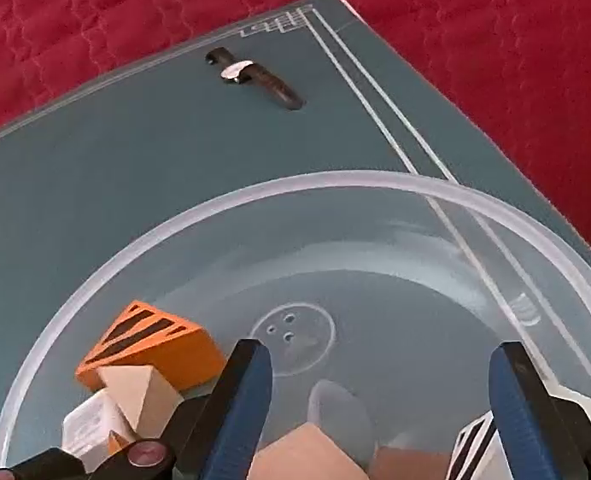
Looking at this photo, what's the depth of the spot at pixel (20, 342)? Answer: 25.9 cm.
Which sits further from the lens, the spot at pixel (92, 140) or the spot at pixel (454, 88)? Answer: The spot at pixel (454, 88).
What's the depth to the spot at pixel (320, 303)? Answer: 21.1 cm.
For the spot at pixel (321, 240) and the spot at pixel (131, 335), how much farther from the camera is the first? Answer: 3.2 cm.
